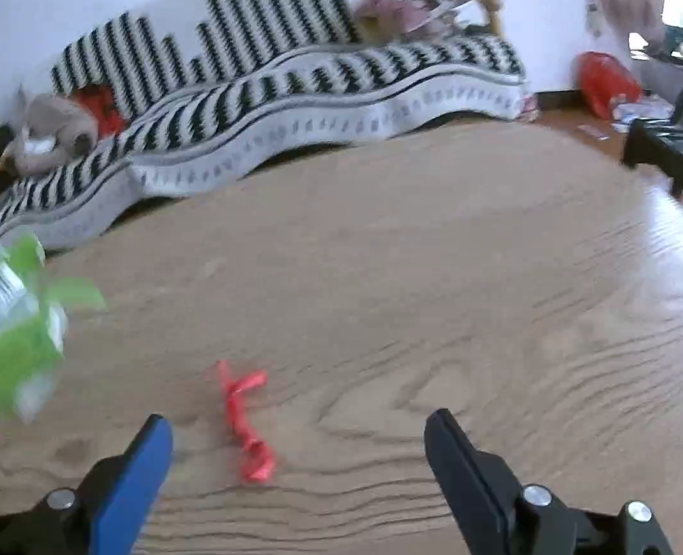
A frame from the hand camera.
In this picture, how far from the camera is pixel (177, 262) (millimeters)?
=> 379
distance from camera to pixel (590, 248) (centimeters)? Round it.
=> 27
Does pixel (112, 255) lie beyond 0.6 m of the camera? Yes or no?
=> No.
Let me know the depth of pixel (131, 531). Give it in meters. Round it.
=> 0.07
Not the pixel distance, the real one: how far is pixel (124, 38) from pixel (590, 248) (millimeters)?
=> 1573
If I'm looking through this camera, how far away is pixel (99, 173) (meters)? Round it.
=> 0.85
